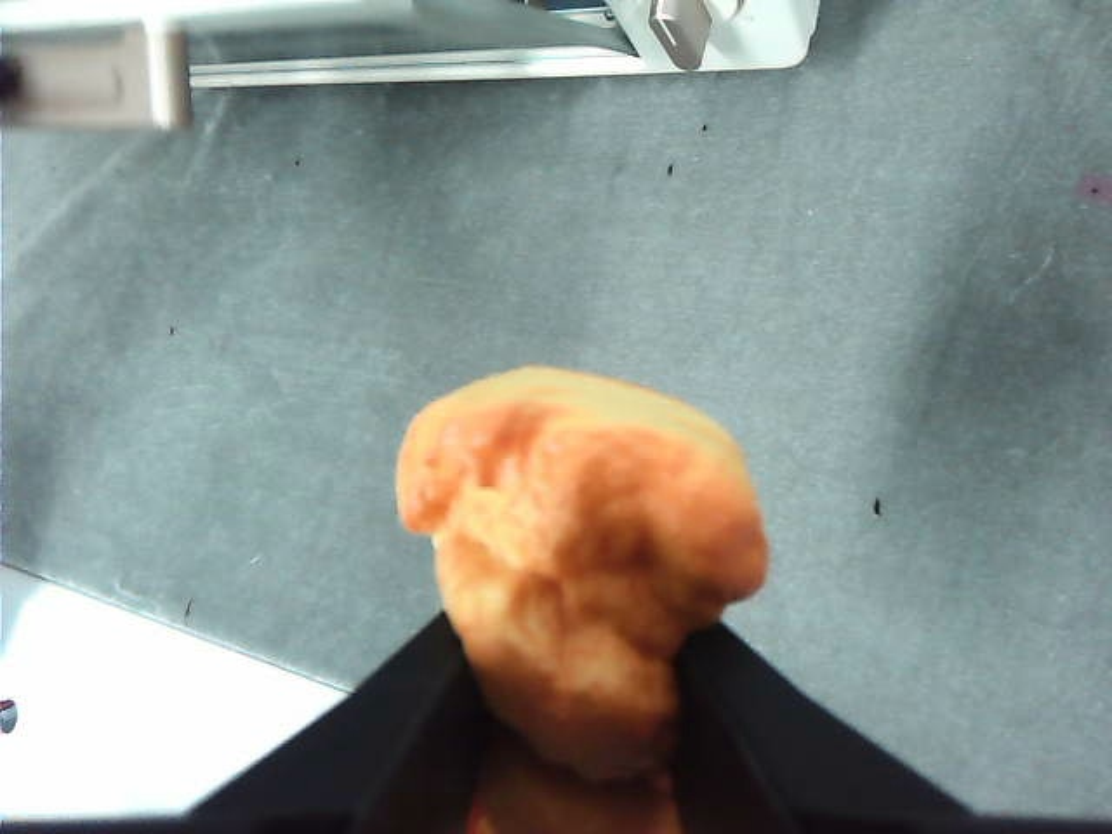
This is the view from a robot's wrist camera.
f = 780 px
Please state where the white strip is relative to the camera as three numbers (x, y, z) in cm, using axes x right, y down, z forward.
(-25.6, 16.6, 43.3)

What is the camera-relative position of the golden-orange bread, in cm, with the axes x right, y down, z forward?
(0.1, 1.2, 8.7)

